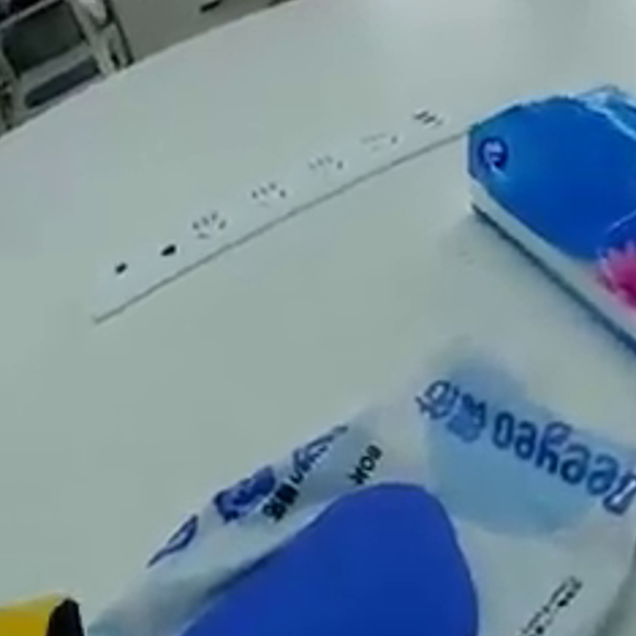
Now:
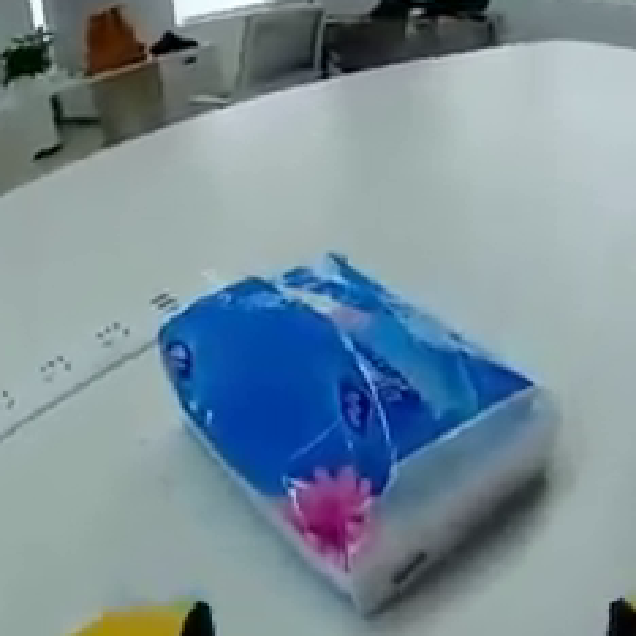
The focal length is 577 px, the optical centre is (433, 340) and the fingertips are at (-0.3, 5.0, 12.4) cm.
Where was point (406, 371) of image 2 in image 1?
out of view
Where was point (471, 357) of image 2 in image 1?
out of view
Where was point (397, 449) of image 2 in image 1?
out of view
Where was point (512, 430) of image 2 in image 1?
out of view
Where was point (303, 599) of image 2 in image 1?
[596, 351]
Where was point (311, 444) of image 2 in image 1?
[618, 223]
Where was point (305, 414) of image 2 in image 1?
[612, 201]
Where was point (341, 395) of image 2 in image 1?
out of view
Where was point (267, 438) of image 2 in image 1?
[577, 218]
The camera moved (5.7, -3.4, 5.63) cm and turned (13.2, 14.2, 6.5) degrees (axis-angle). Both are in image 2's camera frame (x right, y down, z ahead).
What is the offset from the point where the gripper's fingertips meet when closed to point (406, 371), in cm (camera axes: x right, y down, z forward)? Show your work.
Match in image 1: out of view, so can't triangulate
Estimated depth ≈ 17.9 cm
Right of the camera = (x − centre x) × depth / focal length = (406 − 433) × 17.9 / 577 = -0.8 cm
Down from the camera = (y − centre y) × depth / focal length = (371 − 340) × 17.9 / 577 = 1.0 cm
From the fingertips = (right, down, depth) − fingertips = (-0.8, 1.0, 17.9) − (-0.3, 5.0, 12.4) = (-0.5, -4.0, 5.5) cm
Would the fingertips close on that exact spot? no
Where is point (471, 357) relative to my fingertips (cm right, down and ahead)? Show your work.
Match in image 1: out of view, so can't triangulate
Estimated depth ≈ 18.8 cm
Right of the camera = (x − centre x) × depth / focal length = (471 − 433) × 18.8 / 577 = 1.2 cm
Down from the camera = (y − centre y) × depth / focal length = (357 − 340) × 18.8 / 577 = 0.6 cm
From the fingertips = (right, down, depth) − fingertips = (1.2, 0.6, 18.8) − (-0.3, 5.0, 12.4) = (1.5, -4.4, 6.4) cm
Would the fingertips close on that exact spot? no
